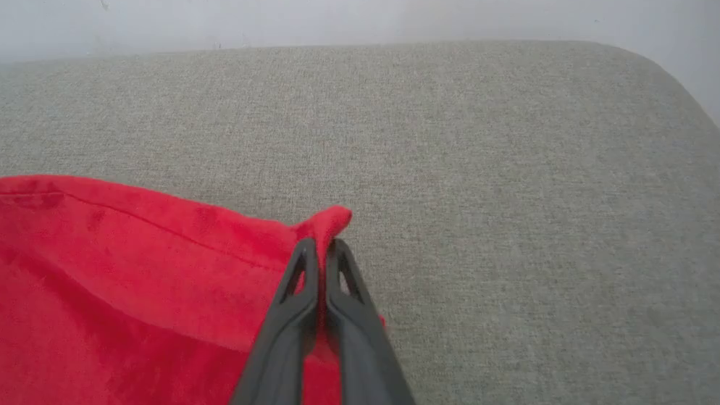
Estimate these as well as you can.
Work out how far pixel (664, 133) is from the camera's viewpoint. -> 0.270 metres.
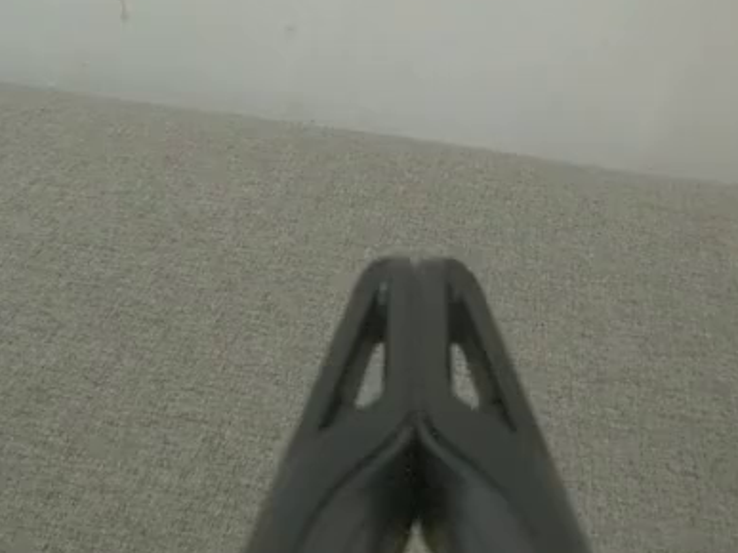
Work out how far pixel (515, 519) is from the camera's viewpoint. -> 0.074 metres.
